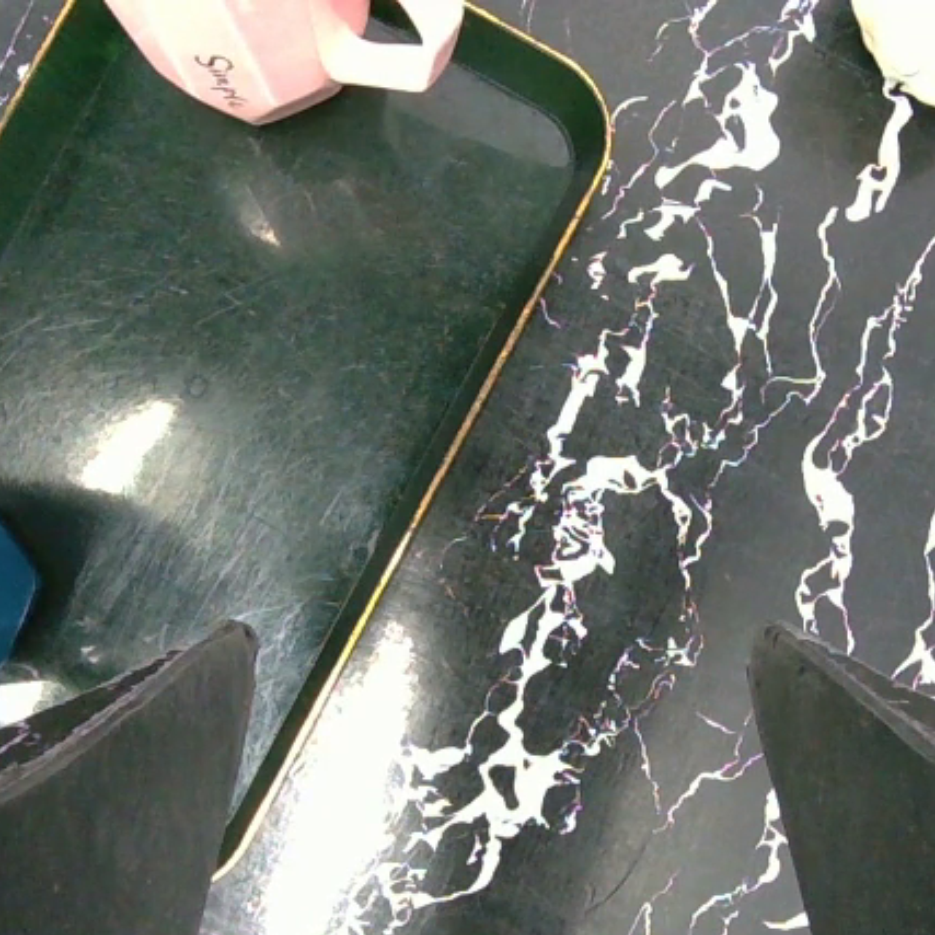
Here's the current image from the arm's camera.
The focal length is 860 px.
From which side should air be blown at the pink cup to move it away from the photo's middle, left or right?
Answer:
Right.
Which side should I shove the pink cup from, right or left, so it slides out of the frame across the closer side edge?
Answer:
Right.
